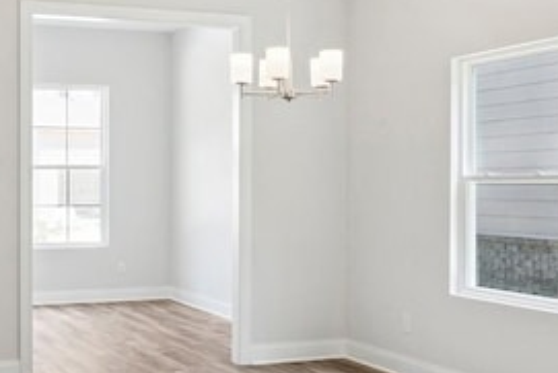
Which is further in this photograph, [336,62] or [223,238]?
[223,238]

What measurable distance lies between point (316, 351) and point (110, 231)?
3.67 meters

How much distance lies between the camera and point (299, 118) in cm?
671

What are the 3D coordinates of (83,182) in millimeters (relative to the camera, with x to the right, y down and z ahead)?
(-2112, -45, 9705)

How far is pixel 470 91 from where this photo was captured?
5.85m

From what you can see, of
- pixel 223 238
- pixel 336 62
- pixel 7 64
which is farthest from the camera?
pixel 223 238

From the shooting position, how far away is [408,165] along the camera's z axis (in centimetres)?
625

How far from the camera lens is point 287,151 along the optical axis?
6673 millimetres

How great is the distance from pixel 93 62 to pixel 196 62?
1153 millimetres

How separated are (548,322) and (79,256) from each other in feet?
18.8

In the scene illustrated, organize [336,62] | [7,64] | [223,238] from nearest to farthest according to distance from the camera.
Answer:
[336,62] < [7,64] < [223,238]

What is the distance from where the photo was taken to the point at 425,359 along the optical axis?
6081 millimetres

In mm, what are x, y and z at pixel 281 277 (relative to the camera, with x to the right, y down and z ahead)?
(7, 655, 6656)

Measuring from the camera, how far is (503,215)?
5.58 meters

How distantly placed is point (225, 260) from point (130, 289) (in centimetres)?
156

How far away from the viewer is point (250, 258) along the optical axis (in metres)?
6.55

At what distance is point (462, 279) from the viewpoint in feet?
19.2

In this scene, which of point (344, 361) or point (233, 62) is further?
point (344, 361)

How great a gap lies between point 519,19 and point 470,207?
119 centimetres

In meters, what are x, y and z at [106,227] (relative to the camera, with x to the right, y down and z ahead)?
(-1.87, 0.45, 9.73)

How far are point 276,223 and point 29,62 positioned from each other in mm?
2096

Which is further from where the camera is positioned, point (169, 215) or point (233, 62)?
point (169, 215)

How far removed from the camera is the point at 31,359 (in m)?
5.82
